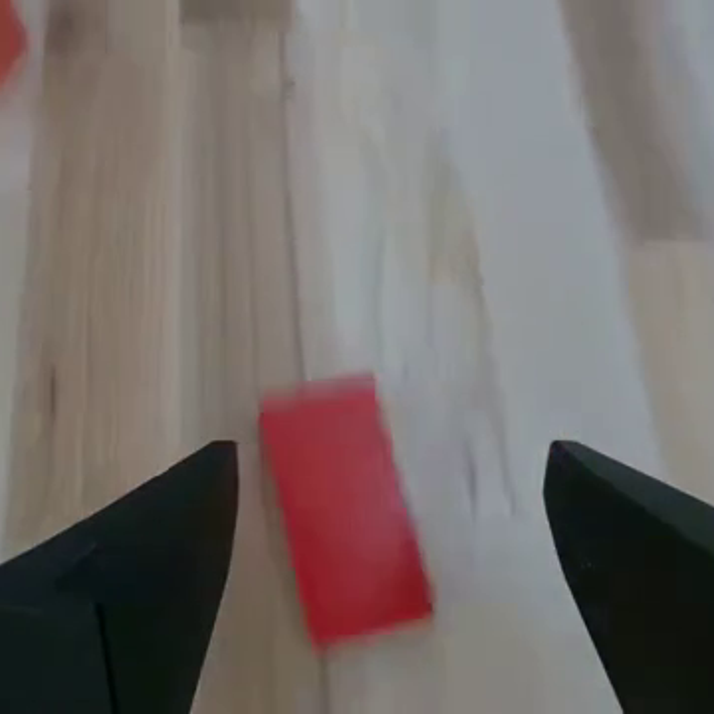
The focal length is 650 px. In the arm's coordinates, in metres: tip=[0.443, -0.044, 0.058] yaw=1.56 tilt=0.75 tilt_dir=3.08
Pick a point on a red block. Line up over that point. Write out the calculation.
Red block: at (324, 435)
Spot straight below the gripper: (369, 513)
Offset right in the picture ≈ -0.011 m
Offset up in the picture ≈ 0.019 m
Picture right, in the arm's axes = (cos(yaw), sin(yaw)) = (cos(1.56), sin(1.56)) = (0.011, 1.000)
Picture up, in the arm's axes = (-sin(yaw), cos(yaw)) = (-1.000, 0.011)
Move = offset right × picture right + offset up × picture up = -0.011 × (0.011, 1.000) + 0.019 × (-1.000, 0.011) = (-0.019, -0.011) m
Target = tip + move = (0.443, -0.044) + (-0.019, -0.011) = (0.424, -0.055) m
Distance to move = √((-0.019)² + (-0.011)²) = 0.022 m
Already lined up (within 0.02 m)? 0.022 ≥ 0.02, so no
